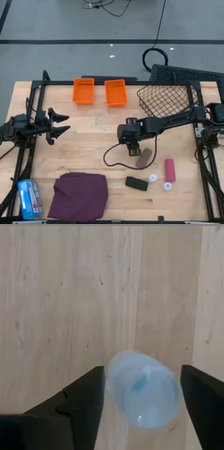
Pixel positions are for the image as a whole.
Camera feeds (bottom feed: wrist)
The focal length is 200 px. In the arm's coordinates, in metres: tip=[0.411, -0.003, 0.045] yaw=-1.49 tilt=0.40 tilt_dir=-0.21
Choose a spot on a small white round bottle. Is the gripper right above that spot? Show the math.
Small white round bottle: at (143, 388)
Going straight down, the gripper lands at: (142, 374)
Offset right in the picture: about 0.000 m
Offset up in the picture: about -0.007 m
Picture right, in the arm's axes = (cos(yaw), sin(yaw)) = (cos(-1.49), sin(-1.49)) = (0.081, -0.997)
Picture up, in the arm's axes = (-sin(yaw), cos(yaw)) = (0.997, 0.081)
Move = offset right * picture right + offset up * picture up = 0.000 * (0.081, -0.997) + (-0.007) * (0.997, 0.081) = (-0.007, -0.001) m
Goal = tip + move = (0.411, -0.003) + (-0.007, -0.001) = (0.404, -0.004) m
Length of the move = sqrt((-0.007)^2 + (-0.001)^2) = 0.007 m
Lined up (within 0.02 m)? 0.007 < 0.02, so yes
